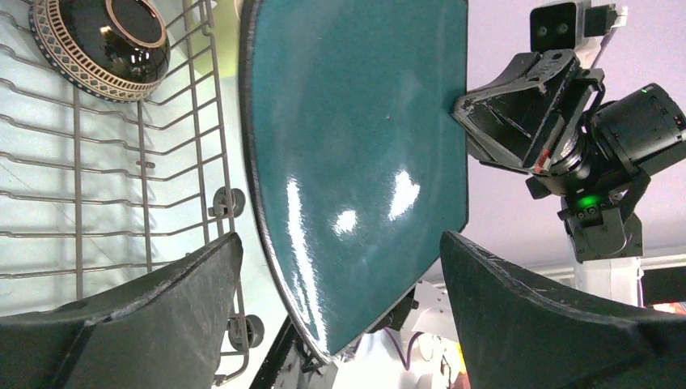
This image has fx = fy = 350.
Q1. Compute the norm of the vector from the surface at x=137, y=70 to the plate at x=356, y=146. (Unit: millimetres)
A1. 266 millimeters

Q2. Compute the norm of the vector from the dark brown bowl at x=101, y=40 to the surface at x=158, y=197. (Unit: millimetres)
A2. 150 millimeters

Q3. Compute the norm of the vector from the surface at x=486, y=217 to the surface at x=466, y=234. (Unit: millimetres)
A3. 60 millimeters

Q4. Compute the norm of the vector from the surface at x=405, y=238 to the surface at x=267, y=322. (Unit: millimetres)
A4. 319 millimeters

